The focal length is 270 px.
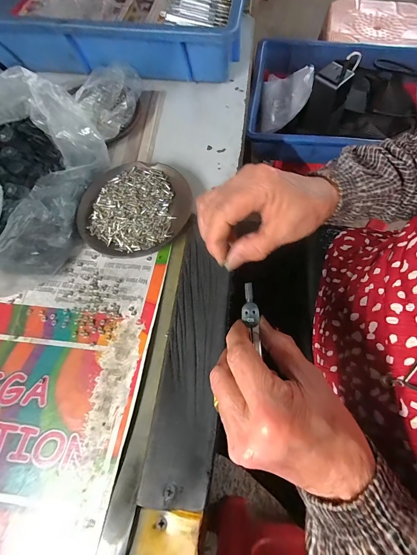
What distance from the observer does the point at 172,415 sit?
0.769 feet

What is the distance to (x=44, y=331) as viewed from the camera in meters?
0.279

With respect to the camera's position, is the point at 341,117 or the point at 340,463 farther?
the point at 341,117

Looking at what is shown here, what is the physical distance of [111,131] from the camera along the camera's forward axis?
314 mm

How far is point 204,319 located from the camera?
0.250 metres

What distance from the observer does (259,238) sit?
19.7 centimetres

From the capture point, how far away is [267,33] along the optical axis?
1.268 metres

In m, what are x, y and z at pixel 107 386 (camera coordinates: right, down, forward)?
(-0.079, 0.084, 0.256)

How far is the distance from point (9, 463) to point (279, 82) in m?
0.686

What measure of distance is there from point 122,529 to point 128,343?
0.120 metres

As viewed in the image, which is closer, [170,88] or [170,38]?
[170,38]

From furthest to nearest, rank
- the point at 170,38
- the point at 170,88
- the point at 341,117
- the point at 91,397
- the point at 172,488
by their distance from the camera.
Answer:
the point at 341,117
the point at 170,88
the point at 170,38
the point at 91,397
the point at 172,488

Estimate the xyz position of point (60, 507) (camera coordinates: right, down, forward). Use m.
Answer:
(-0.099, 0.155, 0.238)

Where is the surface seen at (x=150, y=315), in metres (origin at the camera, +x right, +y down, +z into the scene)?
(-0.050, 0.028, 0.266)

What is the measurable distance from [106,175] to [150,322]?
0.173 m

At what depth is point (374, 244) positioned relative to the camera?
335 mm

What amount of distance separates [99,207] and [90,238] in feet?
0.114

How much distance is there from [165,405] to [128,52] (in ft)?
1.357

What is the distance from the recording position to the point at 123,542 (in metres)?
0.225

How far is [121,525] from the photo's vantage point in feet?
0.747

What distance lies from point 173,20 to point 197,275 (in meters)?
0.367

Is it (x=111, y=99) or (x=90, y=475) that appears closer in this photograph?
(x=90, y=475)

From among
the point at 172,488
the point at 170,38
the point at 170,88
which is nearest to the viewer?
the point at 172,488
